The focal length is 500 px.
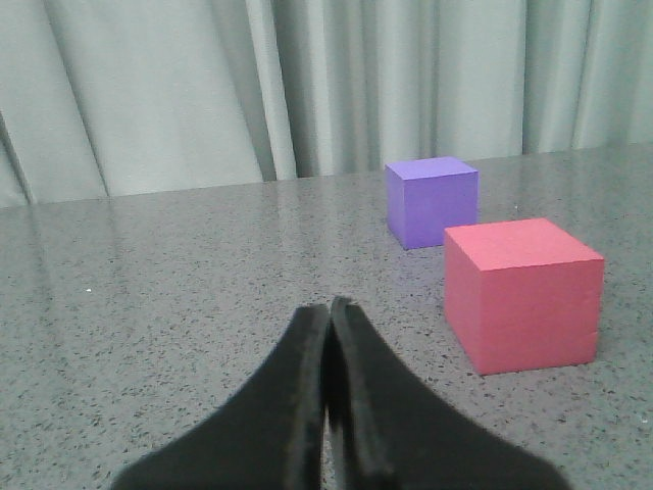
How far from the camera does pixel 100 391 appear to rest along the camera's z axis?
26.8 centimetres

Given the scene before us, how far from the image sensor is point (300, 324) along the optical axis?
107 millimetres

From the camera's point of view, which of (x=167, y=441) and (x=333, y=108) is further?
(x=333, y=108)

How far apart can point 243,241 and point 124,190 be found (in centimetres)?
26.6

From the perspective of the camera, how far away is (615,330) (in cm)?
28.1

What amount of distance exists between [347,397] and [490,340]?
0.185m

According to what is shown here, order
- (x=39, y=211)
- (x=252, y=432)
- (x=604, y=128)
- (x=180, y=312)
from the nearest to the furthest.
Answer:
(x=252, y=432), (x=180, y=312), (x=39, y=211), (x=604, y=128)

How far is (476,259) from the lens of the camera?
0.806 ft

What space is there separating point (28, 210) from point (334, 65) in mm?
411

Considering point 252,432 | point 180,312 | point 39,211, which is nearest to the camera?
point 252,432

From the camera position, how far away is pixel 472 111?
2.166ft

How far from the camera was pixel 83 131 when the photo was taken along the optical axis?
2.004 ft

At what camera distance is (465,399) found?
238 mm

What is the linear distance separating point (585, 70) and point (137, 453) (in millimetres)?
670

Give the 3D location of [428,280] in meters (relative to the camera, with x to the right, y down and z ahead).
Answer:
(0.071, 0.041, 0.355)

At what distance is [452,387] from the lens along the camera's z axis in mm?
247

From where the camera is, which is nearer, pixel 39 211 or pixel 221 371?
pixel 221 371

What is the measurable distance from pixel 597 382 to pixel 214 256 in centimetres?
29.8

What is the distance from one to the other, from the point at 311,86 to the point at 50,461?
1.679ft

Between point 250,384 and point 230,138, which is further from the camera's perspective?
point 230,138

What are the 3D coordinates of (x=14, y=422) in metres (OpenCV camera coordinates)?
(-0.155, 0.099, 0.250)

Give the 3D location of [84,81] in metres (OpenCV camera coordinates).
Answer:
(-0.288, -0.167, 0.598)

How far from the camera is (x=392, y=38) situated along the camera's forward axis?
61.4cm
